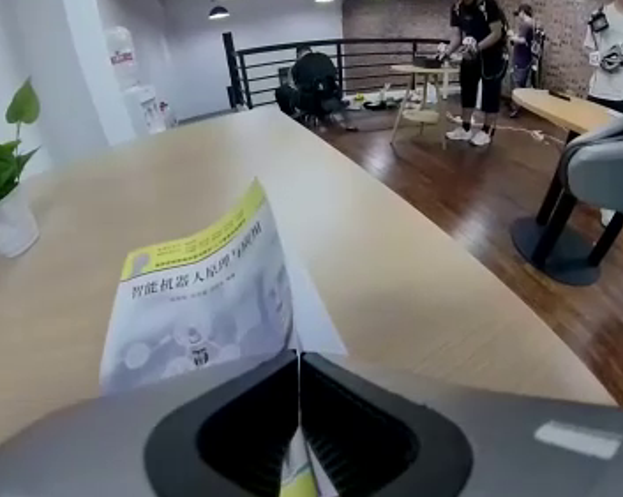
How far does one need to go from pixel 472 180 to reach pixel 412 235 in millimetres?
2009

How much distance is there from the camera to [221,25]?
4.110 m

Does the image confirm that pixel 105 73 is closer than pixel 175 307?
No

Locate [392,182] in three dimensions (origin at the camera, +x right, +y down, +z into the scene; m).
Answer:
(0.611, -0.488, 1.914)

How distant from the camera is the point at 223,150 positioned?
516mm

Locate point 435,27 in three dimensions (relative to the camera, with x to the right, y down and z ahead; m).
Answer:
(2.351, -3.992, 3.719)

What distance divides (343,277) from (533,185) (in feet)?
7.764

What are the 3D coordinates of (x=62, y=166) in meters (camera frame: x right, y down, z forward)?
(-0.784, -0.245, 0.616)

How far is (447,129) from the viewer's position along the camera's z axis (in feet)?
8.884

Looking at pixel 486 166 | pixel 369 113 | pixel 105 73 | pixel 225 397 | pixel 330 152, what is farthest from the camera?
pixel 369 113

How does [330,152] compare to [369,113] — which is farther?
[369,113]

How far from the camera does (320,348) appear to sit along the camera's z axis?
0.602 ft

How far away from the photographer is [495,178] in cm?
187.4

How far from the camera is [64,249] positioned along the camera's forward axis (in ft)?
0.987

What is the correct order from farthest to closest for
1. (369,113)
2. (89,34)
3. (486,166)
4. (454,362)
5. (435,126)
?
(369,113) > (435,126) > (486,166) > (89,34) > (454,362)

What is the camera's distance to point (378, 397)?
0.251 ft

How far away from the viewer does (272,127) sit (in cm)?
61.4

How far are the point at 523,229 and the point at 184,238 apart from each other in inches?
69.66

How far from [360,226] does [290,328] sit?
15.5cm

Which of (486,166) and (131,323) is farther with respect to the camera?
(486,166)

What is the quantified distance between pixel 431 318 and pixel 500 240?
1.520 m

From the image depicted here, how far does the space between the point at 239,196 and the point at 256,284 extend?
0.599ft

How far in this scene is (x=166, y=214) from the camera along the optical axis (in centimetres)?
34.5
